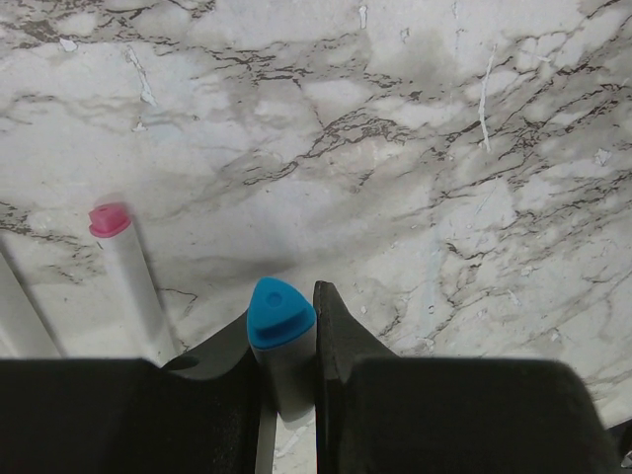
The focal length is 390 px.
Point (198, 334) and point (394, 69): which is further from the camera? Tell me briefly.
Farther: point (198, 334)
what depth is point (291, 346) at
In centimetres, please. Roughly is fine. Tell me briefly.
Its depth is about 9 centimeters.
Range to point (491, 390)? In centimetres, please. Roughly is fine. Tell me briefly.
Estimated at 3 centimeters.
Distance from camera to point (58, 320): does it exceed 8.3 centimeters? Yes or no?
yes
Checking: how far is point (612, 348) from my camera right now? In centimetres, please. Roughly is fine. Tell me briefly.
It's 29 centimeters away.
